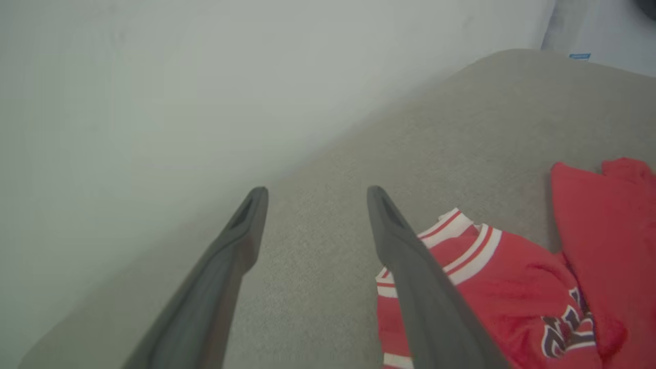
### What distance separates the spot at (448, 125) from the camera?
414 mm

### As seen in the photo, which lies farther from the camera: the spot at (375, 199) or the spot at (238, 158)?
The spot at (238, 158)

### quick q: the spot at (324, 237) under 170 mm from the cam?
No

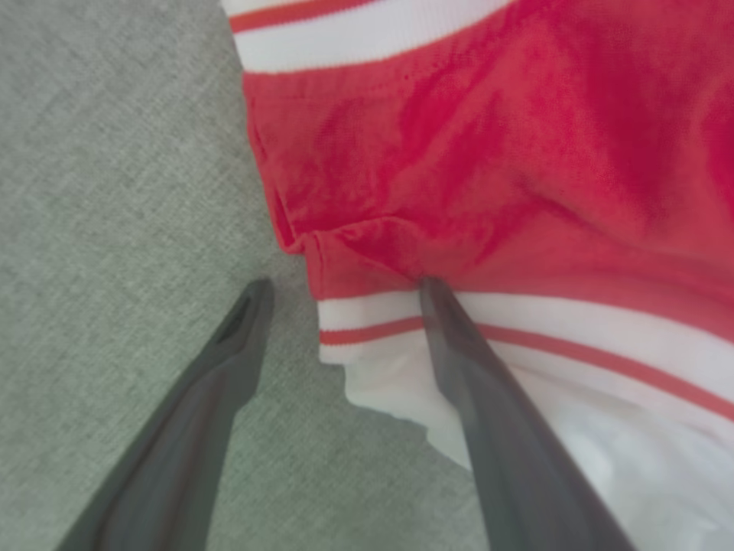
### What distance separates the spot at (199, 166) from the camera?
87 mm

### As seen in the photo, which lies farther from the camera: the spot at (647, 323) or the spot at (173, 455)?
The spot at (647, 323)

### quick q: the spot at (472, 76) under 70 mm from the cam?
No

